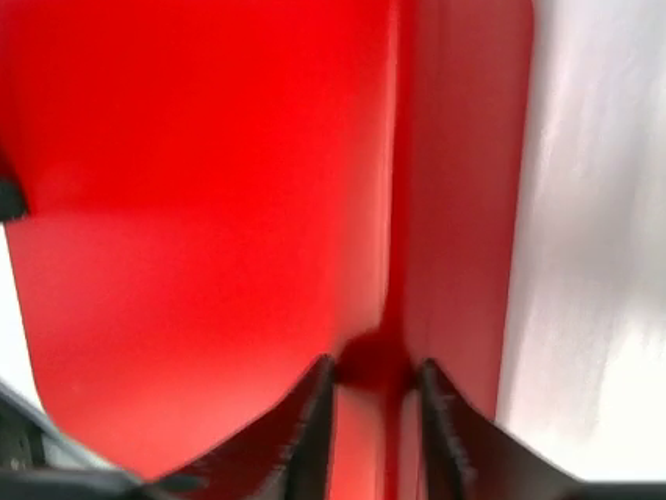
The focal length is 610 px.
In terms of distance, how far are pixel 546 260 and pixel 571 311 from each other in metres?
0.02

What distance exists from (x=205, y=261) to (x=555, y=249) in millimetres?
101

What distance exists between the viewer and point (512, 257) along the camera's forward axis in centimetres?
18.3

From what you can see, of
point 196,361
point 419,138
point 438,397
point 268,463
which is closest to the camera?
point 268,463

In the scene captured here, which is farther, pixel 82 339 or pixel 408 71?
pixel 82 339

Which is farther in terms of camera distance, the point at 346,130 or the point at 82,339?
the point at 82,339

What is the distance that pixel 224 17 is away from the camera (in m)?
0.15

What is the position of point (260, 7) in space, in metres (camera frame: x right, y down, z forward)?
(-0.016, -0.055, 0.145)

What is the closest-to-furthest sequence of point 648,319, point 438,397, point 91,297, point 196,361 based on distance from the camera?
point 438,397 → point 648,319 → point 196,361 → point 91,297

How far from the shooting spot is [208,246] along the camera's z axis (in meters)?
0.17

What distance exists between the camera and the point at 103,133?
194 mm

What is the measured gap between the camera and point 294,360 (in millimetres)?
164

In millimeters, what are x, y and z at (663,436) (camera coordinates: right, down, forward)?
(96, 54, 166)

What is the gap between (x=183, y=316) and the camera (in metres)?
0.19

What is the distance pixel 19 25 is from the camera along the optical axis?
0.683 ft

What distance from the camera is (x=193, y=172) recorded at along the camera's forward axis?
172mm

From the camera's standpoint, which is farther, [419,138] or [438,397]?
[419,138]

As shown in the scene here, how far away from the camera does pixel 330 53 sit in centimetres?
13.5

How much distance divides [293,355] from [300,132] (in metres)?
0.06

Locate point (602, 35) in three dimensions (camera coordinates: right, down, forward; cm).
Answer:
(6.9, -5.5, 15.6)

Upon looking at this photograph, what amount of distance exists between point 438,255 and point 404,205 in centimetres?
2.1

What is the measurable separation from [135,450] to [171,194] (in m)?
0.10

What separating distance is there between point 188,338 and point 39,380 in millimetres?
109
